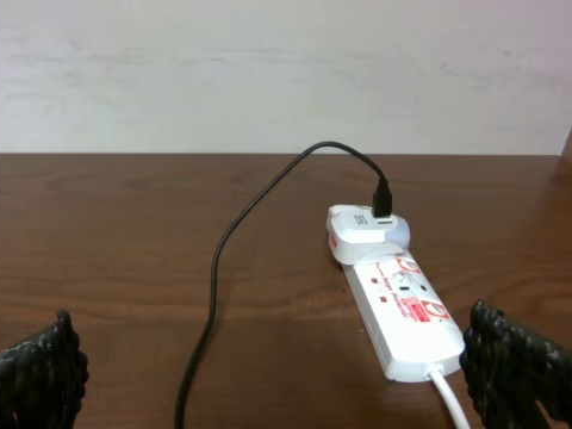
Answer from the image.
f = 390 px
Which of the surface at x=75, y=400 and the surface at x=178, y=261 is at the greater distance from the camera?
the surface at x=178, y=261
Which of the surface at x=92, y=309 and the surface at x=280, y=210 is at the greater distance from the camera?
the surface at x=280, y=210
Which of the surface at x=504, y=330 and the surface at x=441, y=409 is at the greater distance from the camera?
the surface at x=441, y=409
